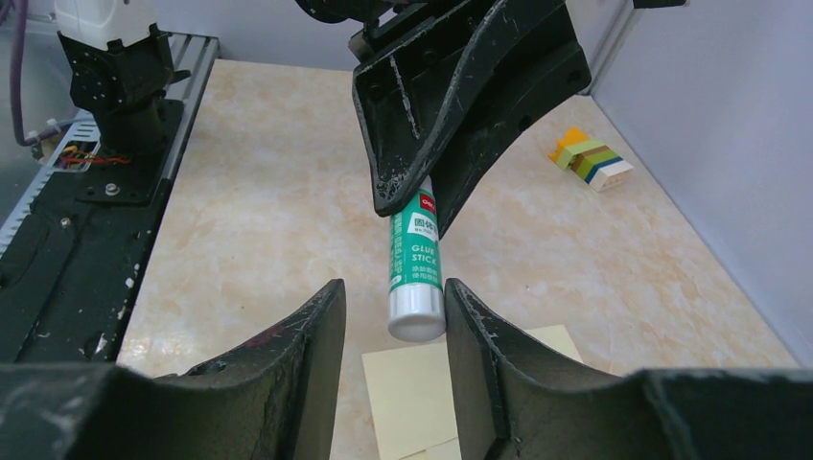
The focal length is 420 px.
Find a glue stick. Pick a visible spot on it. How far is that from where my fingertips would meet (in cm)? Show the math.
Where the fingertips would meet: pixel (395, 290), depth ≈ 14.9 cm
Glue stick: pixel (416, 287), depth ≈ 13.7 cm
Ahead = object depth - fingertip depth = 13.7 - 14.9 = -1.2 cm
Right of the fingertips ≈ 0.7 cm
Down from the fingertips ≈ -0.2 cm
Total distance = sqrt(ahead^2 + right^2 + down^2) = sqrt((-1.2)^2 + 0.7^2 + (-0.2)^2) = 1.4 cm
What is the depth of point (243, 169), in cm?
51.4
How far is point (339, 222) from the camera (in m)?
0.484
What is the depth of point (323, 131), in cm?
59.3
